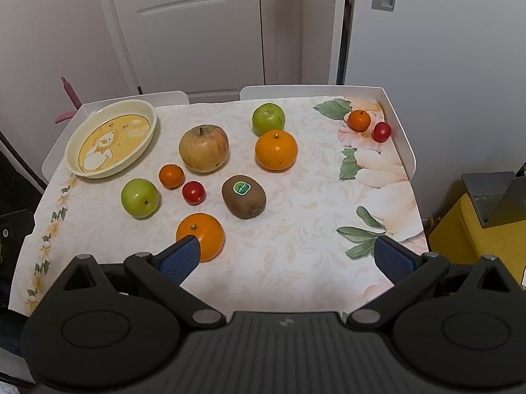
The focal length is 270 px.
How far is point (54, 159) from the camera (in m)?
0.39
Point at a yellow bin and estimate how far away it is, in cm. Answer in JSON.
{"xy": [481, 240], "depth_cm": 64.7}
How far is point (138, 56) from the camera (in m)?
1.23
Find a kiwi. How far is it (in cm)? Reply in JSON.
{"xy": [244, 196], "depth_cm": 32.7}
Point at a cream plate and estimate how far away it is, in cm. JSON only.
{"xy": [144, 111], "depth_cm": 47.0}
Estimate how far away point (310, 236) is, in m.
0.33
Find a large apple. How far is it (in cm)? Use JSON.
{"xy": [203, 148], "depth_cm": 35.2}
